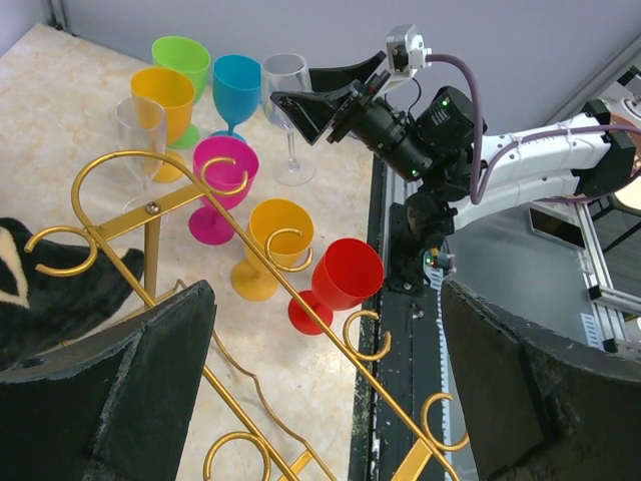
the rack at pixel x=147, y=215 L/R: Left.
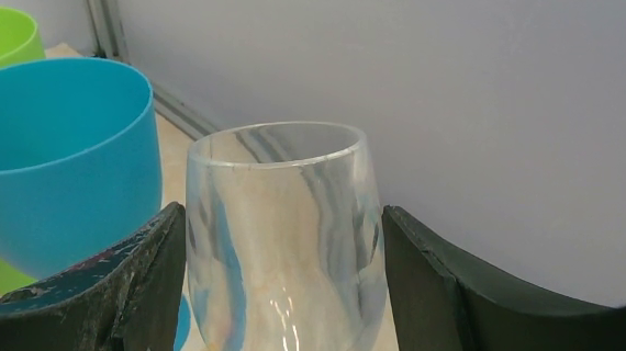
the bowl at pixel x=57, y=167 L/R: Left.
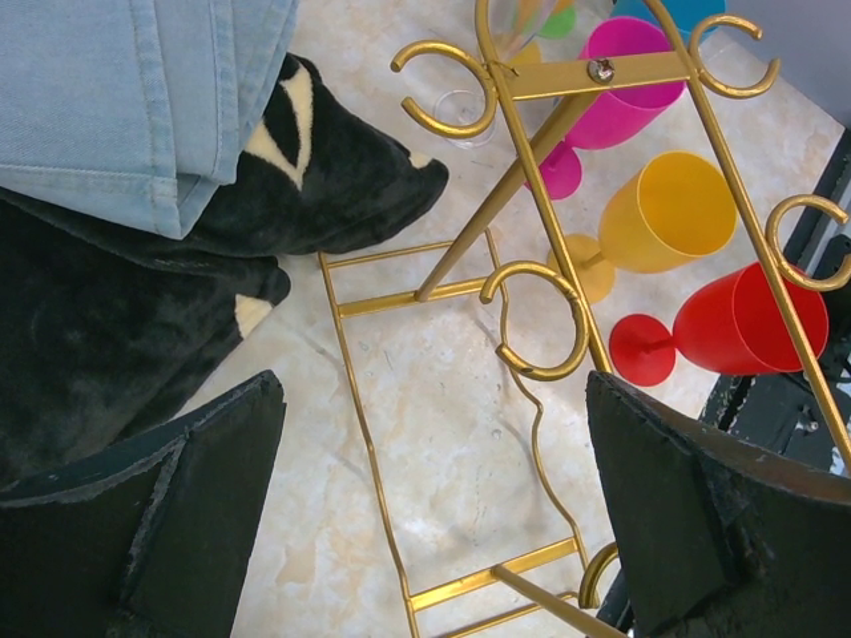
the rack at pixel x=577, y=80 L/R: Right.
